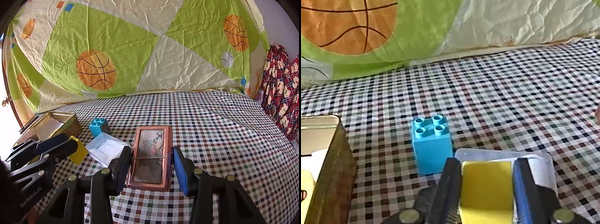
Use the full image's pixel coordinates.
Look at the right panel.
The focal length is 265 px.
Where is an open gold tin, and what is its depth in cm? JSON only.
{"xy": [338, 150], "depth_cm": 17.8}
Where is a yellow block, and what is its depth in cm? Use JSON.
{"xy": [486, 200], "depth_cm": 11.9}
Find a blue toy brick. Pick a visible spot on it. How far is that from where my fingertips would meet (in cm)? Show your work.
Where the fingertips would meet: at (485, 168), depth ≈ 13.1 cm
Blue toy brick: at (431, 145), depth ≈ 20.4 cm
Forward = object depth - fingertip depth = 20.4 - 13.1 = 7.3 cm
Right of the fingertips ≈ -4.3 cm
Down from the fingertips ≈ 0.2 cm
Straight-line distance = sqrt(forward^2 + right^2 + down^2) = sqrt(7.3^2 + (-4.3)^2 + 0.2^2) = 8.5 cm
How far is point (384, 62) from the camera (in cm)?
36.9
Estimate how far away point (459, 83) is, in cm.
36.0
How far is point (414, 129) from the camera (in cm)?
21.5
